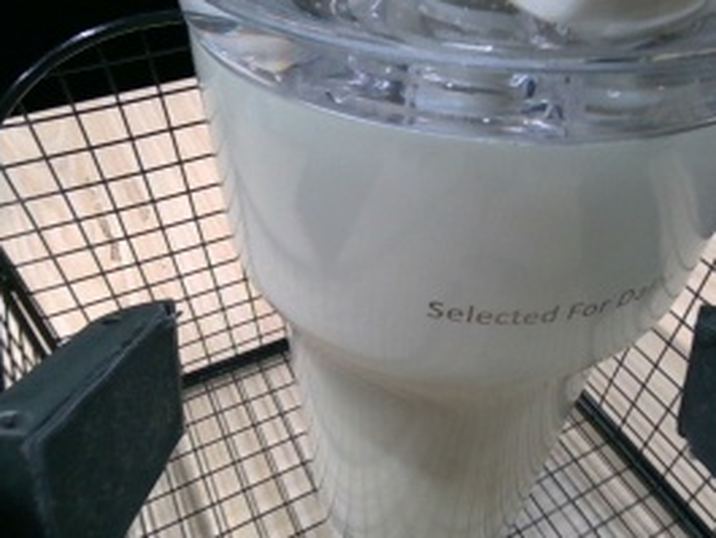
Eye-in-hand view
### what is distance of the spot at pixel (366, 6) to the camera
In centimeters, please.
approximately 6.2 cm

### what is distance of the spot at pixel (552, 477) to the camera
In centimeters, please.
approximately 24.0 cm

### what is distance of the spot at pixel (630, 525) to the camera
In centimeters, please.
approximately 22.5 cm

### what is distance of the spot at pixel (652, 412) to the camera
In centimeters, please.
approximately 26.1 cm

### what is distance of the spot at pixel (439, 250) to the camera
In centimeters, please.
approximately 7.8 cm

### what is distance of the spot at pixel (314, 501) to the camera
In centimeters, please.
approximately 23.4 cm

